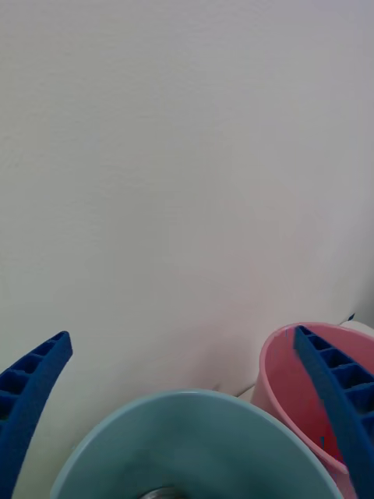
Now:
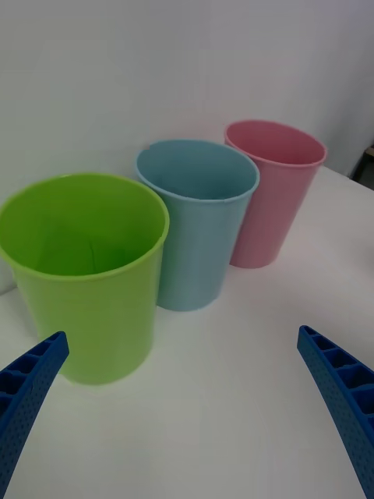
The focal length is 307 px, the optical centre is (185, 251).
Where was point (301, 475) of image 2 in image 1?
out of view
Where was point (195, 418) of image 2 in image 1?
out of view
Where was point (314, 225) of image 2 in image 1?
out of view
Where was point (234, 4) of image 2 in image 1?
[266, 169]
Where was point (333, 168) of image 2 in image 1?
out of view
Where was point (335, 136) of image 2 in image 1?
out of view
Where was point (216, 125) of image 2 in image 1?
[239, 318]
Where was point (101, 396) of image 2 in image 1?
out of view
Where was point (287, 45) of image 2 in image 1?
[334, 209]
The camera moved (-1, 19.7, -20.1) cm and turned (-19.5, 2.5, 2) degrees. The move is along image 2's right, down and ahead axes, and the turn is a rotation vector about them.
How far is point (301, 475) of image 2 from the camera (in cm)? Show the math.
Match in image 1: out of view, so can't triangulate
Estimated depth ≈ 34.3 cm
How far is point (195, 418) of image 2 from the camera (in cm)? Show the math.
Match in image 1: out of view, so can't triangulate
Estimated depth ≈ 37.7 cm
